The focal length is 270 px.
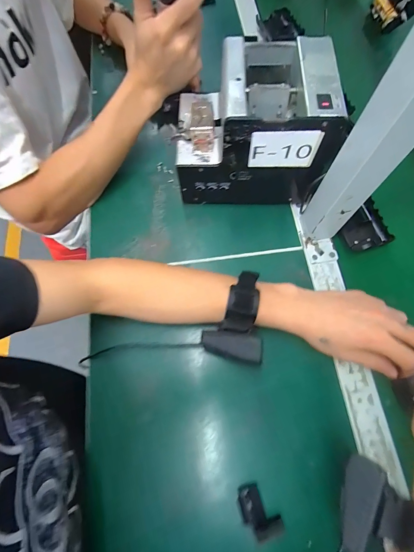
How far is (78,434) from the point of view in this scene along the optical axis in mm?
305

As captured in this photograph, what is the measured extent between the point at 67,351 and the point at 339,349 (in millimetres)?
411

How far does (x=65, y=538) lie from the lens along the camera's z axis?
21.2 cm

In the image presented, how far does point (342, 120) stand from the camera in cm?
27.2

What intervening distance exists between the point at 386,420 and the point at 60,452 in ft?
1.12

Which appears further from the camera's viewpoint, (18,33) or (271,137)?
(18,33)

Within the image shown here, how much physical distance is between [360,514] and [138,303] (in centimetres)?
27.5

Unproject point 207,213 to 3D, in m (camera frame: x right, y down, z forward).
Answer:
(0.000, -0.091, 0.401)

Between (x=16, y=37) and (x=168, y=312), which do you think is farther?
(x=16, y=37)

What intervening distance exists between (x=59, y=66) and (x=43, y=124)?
11.1 cm

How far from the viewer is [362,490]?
0.23 meters

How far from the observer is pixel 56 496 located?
22.1 centimetres

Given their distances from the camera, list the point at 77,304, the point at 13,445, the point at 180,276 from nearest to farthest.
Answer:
the point at 13,445 < the point at 77,304 < the point at 180,276

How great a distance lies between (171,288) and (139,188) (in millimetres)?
194

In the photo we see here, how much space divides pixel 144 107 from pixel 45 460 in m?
0.41

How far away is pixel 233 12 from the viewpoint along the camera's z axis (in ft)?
1.94

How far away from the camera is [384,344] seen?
28.3 cm

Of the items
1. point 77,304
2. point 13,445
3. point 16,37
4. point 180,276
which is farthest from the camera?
point 16,37

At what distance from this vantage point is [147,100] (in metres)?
0.38

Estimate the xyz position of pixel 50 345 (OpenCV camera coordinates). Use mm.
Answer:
(-257, 114, 452)

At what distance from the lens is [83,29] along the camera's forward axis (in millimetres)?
535

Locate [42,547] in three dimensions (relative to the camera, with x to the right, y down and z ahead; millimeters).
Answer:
(-113, 186, 187)

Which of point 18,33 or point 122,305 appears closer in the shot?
point 122,305
